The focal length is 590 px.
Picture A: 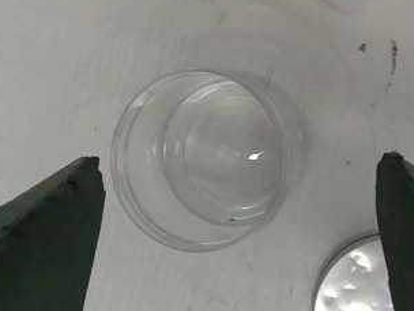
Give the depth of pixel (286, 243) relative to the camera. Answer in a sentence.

I'd estimate 31.6 centimetres.

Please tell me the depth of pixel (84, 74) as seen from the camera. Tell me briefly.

Depth: 34.6 centimetres.

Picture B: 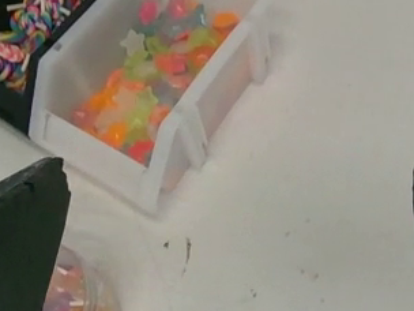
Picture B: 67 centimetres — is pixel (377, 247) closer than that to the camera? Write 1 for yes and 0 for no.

1

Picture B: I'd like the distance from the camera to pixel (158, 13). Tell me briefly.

Close to 49.2 centimetres.

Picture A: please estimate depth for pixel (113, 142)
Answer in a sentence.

I'd say 34.3 centimetres.

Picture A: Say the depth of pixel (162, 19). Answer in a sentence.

Its depth is about 33.2 centimetres.

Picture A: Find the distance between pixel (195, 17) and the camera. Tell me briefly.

32.6 centimetres, roughly.

